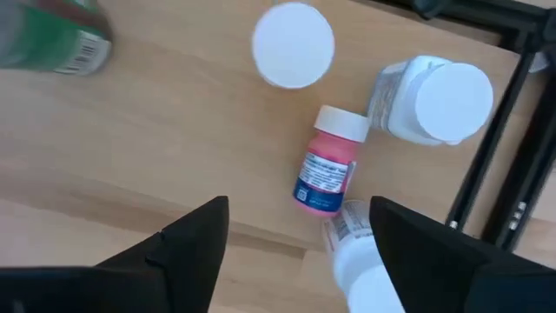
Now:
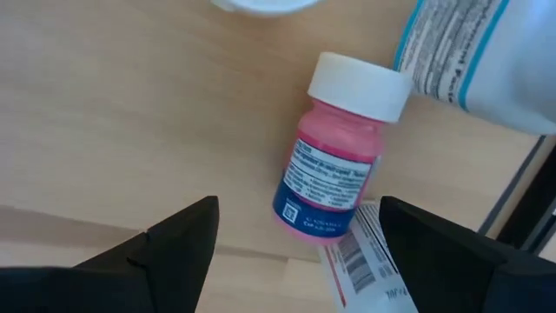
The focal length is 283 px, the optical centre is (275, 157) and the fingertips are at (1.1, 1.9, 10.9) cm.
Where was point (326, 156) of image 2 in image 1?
[322, 159]
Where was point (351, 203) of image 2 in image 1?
[337, 189]
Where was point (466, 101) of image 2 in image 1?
[390, 130]
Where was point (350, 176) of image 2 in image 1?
[336, 172]
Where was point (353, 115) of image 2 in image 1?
[338, 137]
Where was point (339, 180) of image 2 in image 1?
[330, 173]
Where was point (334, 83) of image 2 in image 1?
[327, 120]
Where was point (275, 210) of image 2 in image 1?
[293, 194]
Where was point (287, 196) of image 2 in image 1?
[300, 184]
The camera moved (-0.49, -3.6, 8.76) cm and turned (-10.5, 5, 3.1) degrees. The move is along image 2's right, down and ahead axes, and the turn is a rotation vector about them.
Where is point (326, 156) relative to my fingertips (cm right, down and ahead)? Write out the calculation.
In image 1: (322, 159)
Lens distortion: small
Without the rotation = (322, 159) rotated by (10.5, -5, -3.1) degrees = (296, 105)
Parallax in y = 105 - 156 = -51 px
Pixels from centre = 105 - 157 = -52 px
Depth = (focal length * move down - pixels from centre * move ahead) / parallax = (283 * (-3.6) - (-52) * 8.76) / (-51) = (-1018.8 - (-455.52)) / (-51) = -563.28 / (-51) = 11.0 cm
Right of the camera = (x - centre x) * depth / focal length = (326 - 275) * 11.0 / 283 = 2.0 cm
Down from the camera = (y - centre y) * depth / focal length = (156 - 157) * 11.0 / 283 = 0.0 cm
Offset = (right, down, depth) - fingertips = (2.0, 0.0, 11.0) - (1.1, 1.9, 10.9) = (0.9, -1.9, 0.1) cm
Is that point where the fingertips would close? maybe
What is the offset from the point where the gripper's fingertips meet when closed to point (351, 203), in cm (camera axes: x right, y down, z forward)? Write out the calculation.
In image 1: (337, 189)
Lens distortion: small
Without the rotation = (337, 189) rotated by (10.5, -5, -3.1) degrees = (312, 134)
Parallax in y = 134 - 203 = -69 px
Pixels from centre = 134 - 157 = -23 px
Depth = (focal length * move down - pixels from centre * move ahead) / parallax = (283 * (-3.6) - (-23) * 8.76) / (-69) = (-1018.8 - (-201.48)) / (-69) = -817.32 / (-69) = 11.8 cm
Right of the camera = (x - centre x) * depth / focal length = (351 - 275) * 11.8 / 283 = 3.2 cm
Down from the camera = (y - centre y) * depth / focal length = (203 - 157) * 11.8 / 283 = 1.9 cm
Offset = (right, down, depth) - fingertips = (3.2, 1.9, 11.8) - (1.1, 1.9, 10.9) = (2.1, 0.0, 0.9) cm
Is that point where the fingertips would close? maybe
